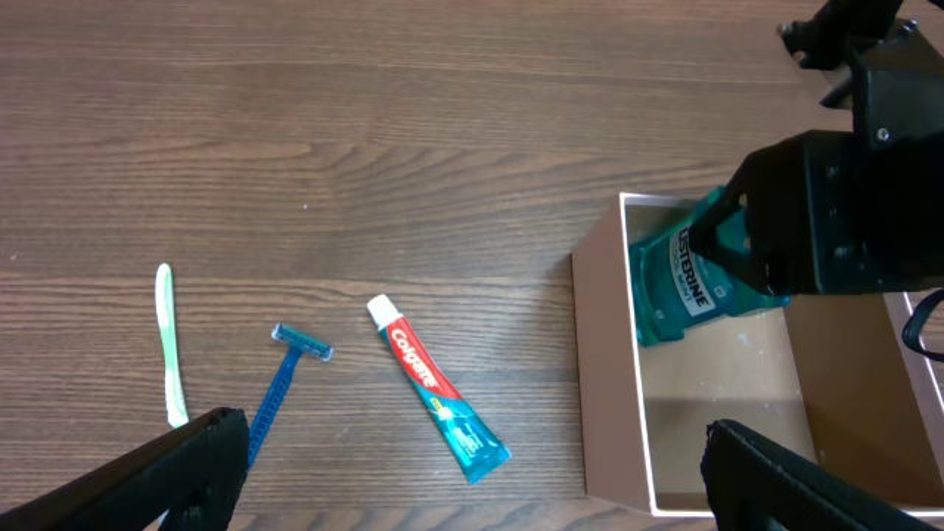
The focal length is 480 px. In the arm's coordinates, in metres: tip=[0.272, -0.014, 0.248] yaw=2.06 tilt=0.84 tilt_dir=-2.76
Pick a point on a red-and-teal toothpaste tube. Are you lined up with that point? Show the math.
Red-and-teal toothpaste tube: at (477, 447)
Spot straight below the gripper: (426, 449)
Error right in the picture: about 0.034 m
Error up in the picture: about 0.001 m
Picture right, in the arm's axes = (cos(yaw), sin(yaw)) = (cos(2.06), sin(2.06)) = (-0.470, 0.883)
Picture up, in the arm's axes = (-sin(yaw), cos(yaw)) = (-0.883, -0.470)
Move = error right * picture right + error up * picture up = 0.034 * (-0.470, 0.883) + 0.001 * (-0.883, -0.470) = (-0.017, 0.030) m
New position = tip + move = (0.272, -0.014) + (-0.017, 0.030) = (0.255, 0.016) m
Length of the move = sqrt((-0.017)^2 + 0.030^2) = 0.034 m
Lined up (within 0.02 m)? 0.034 >= 0.02, so no
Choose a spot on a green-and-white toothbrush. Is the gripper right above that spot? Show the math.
Green-and-white toothbrush: at (171, 378)
Spot straight below the gripper: (426, 449)
Error right in the picture: about -0.175 m
Error up in the picture: about 0.042 m
Picture right, in the arm's axes = (cos(yaw), sin(yaw)) = (cos(2.06), sin(2.06)) = (-0.470, 0.883)
Picture up, in the arm's axes = (-sin(yaw), cos(yaw)) = (-0.883, -0.470)
Move = error right * picture right + error up * picture up = -0.175 * (-0.470, 0.883) + 0.042 * (-0.883, -0.470) = (0.045, -0.174) m
New position = tip + move = (0.272, -0.014) + (0.045, -0.174) = (0.317, -0.188) m
Length of the move = sqrt(0.045^2 + (-0.174)^2) = 0.180 m
Lined up (within 0.02 m)? 0.180 >= 0.02, so no
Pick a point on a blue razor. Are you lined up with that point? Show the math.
Blue razor: at (303, 344)
Spot straight below the gripper: (426, 449)
Error right in the picture: about -0.089 m
Error up in the picture: about 0.067 m
Picture right, in the arm's axes = (cos(yaw), sin(yaw)) = (cos(2.06), sin(2.06)) = (-0.470, 0.883)
Picture up, in the arm's axes = (-sin(yaw), cos(yaw)) = (-0.883, -0.470)
Move = error right * picture right + error up * picture up = -0.089 * (-0.470, 0.883) + 0.067 * (-0.883, -0.470) = (-0.017, -0.110) m
New position = tip + move = (0.272, -0.014) + (-0.017, -0.110) = (0.255, -0.124) m
Length of the move = sqrt((-0.017)^2 + (-0.110)^2) = 0.111 m
Lined up (within 0.02 m)? 0.111 >= 0.02, so no
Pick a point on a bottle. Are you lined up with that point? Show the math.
Bottle: at (686, 292)
Spot straight below the gripper: (426, 449)
Error right in the picture: about 0.151 m
Error up in the picture: about 0.090 m
Picture right, in the arm's axes = (cos(yaw), sin(yaw)) = (cos(2.06), sin(2.06)) = (-0.470, 0.883)
Picture up, in the arm's axes = (-sin(yaw), cos(yaw)) = (-0.883, -0.470)
Move = error right * picture right + error up * picture up = 0.151 * (-0.470, 0.883) + 0.090 * (-0.883, -0.470) = (-0.150, 0.091) m
New position = tip + move = (0.272, -0.014) + (-0.150, 0.091) = (0.122, 0.077) m
Length of the move = sqrt((-0.150)^2 + 0.091^2) = 0.175 m
Lined up (within 0.02 m)? 0.175 >= 0.02, so no
